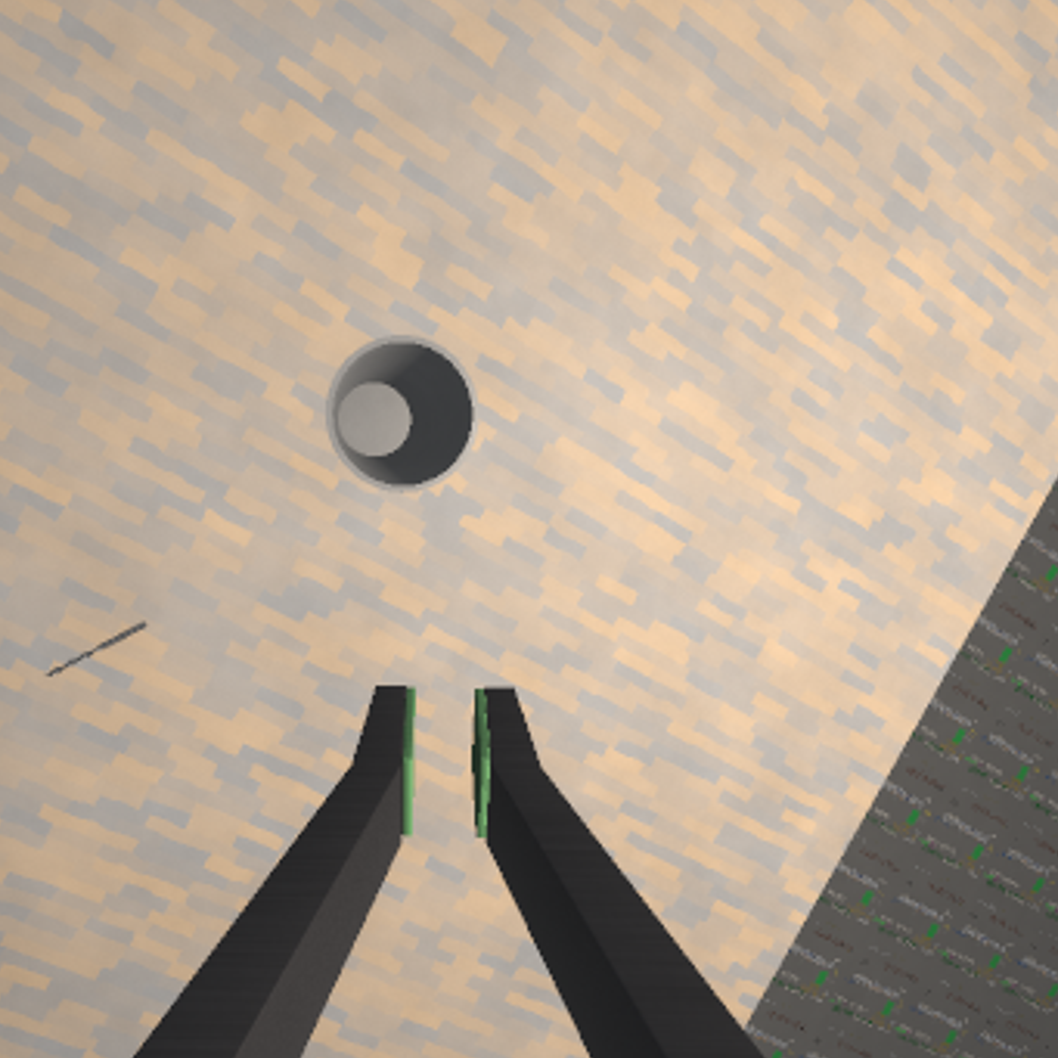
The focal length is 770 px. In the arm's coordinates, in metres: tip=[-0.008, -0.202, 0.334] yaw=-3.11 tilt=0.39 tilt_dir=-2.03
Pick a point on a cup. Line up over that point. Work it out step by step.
Cup: at (401, 414)
Going straight down, the gripper lands at: (322, 510)
Gap right in the picture ~ 0.046 m
Gap up in the picture ~ 0.056 m
Picture right, in the arm's axes = (cos(yaw), sin(yaw)) = (cos(-3.11), sin(-3.11)) = (-1.000, -0.032)
Picture up, in the arm's axes = (-sin(yaw), cos(yaw)) = (0.032, -1.000)
Move = gap right * picture right + gap up * picture up = 0.046 * (-1.000, -0.032) + 0.056 * (0.032, -1.000) = (-0.044, -0.057) m
Goal = tip + move = (-0.008, -0.202) + (-0.044, -0.057) = (-0.052, -0.259) m
Length of the move = sqrt((-0.044)**2 + (-0.057)**2) = 0.072 m
Lined up before moving (within 0.02 m)? 0.072 >= 0.02, so no
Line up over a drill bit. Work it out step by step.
Drill bit: at (100, 646)
Going straight down, the gripper lands at: (322, 510)
Gap right in the picture ~ -0.121 m
Gap up in the picture ~ -0.075 m
Picture right, in the arm's axes = (cos(yaw), sin(yaw)) = (cos(-3.11), sin(-3.11)) = (-1.000, -0.032)
Picture up, in the arm's axes = (-sin(yaw), cos(yaw)) = (0.032, -1.000)
Move = gap right * picture right + gap up * picture up = -0.121 * (-1.000, -0.032) + (-0.075) * (0.032, -1.000) = (0.119, 0.079) m
Goal = tip + move = (-0.008, -0.202) + (0.119, 0.079) = (0.111, -0.123) m
Length of the move = sqrt(0.119**2 + 0.079**2) = 0.143 m
Lined up before moving (within 0.02 m)? 0.143 >= 0.02, so no
